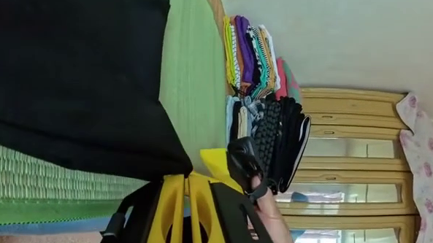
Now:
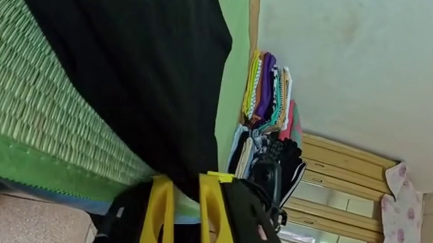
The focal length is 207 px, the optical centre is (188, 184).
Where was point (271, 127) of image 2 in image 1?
[264, 90]
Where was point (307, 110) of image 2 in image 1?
[297, 63]
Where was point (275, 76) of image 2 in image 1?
[252, 37]
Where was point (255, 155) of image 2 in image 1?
[254, 123]
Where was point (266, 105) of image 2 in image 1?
[251, 69]
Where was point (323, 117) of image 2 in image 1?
[317, 66]
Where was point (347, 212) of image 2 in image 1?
[369, 158]
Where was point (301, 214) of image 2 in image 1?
[321, 172]
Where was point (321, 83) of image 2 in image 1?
[303, 31]
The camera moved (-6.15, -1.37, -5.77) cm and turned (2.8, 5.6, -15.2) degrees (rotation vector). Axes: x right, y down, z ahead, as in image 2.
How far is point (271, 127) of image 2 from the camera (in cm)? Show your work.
Match in image 1: (264, 90)
Lens distortion: too large to triangulate
Depth by eye: about 109.2 cm
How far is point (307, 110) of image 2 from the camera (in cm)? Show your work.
Match in image 1: (297, 63)
Lens distortion: too large to triangulate
Depth by eye: about 148.7 cm
